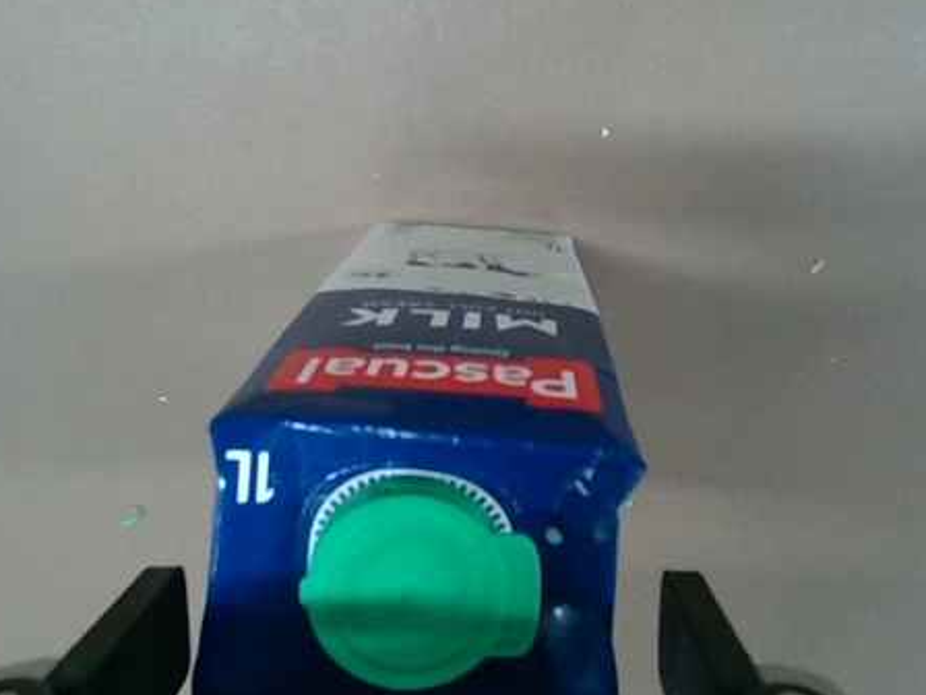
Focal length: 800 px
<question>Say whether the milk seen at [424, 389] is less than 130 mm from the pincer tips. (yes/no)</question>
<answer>Yes</answer>
